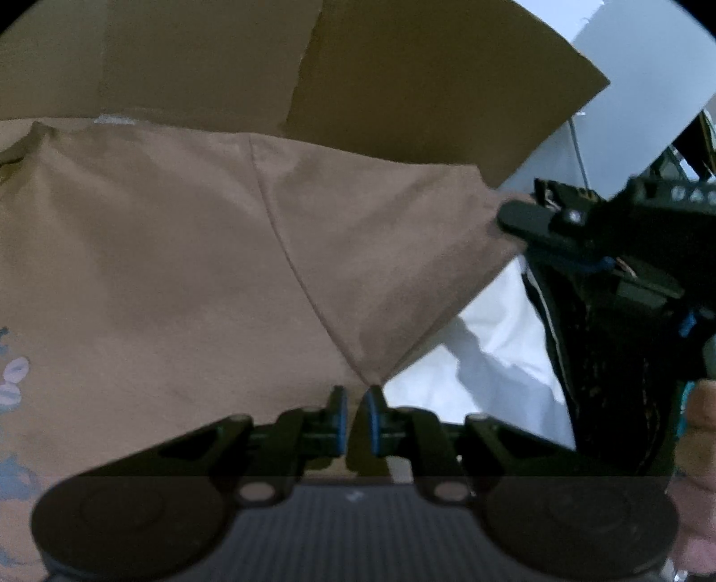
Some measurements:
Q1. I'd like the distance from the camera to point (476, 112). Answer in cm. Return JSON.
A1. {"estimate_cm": 24.2}

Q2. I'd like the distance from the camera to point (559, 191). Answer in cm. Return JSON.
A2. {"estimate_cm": 25.7}

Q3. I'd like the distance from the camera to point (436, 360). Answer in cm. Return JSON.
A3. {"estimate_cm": 21.6}

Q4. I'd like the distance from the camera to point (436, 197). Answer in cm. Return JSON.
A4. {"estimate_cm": 27.2}

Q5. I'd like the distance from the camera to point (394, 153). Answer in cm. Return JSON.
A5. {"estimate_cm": 29.8}

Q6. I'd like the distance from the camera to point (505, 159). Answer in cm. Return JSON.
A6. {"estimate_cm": 29.0}

